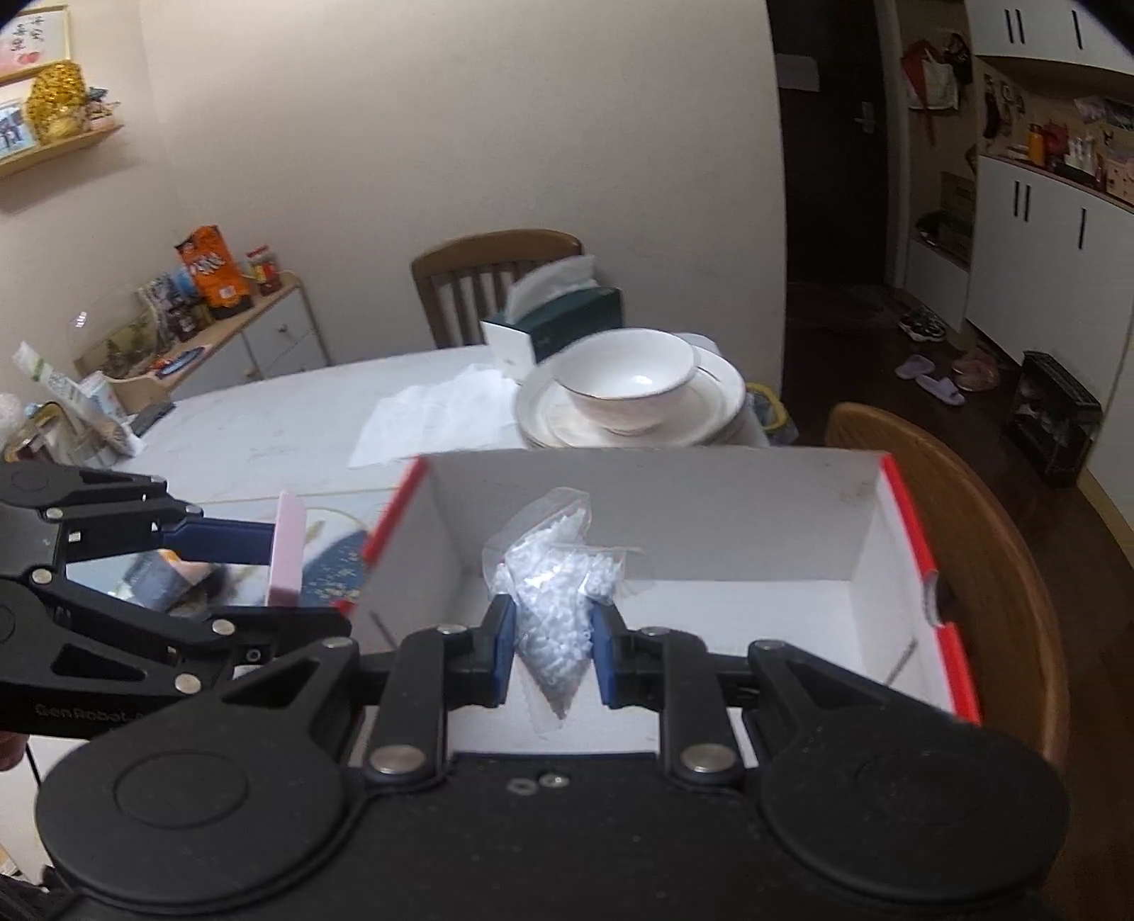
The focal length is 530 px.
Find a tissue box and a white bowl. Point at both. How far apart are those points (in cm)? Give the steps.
Tissue box: at (521, 343), depth ~ 53.3 cm
White bowl: at (624, 378), depth ~ 43.3 cm
Offset across the image ~ 10.8 cm
Depth offset = 53.3 - 43.3 = 10.0 cm
Straight-line distance = sqrt(offset across the image**2 + depth offset**2) = sqrt(10.8**2 + 10.0**2) = 14.7 cm
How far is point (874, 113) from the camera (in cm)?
185.2
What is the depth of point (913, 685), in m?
0.182
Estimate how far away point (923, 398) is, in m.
1.652
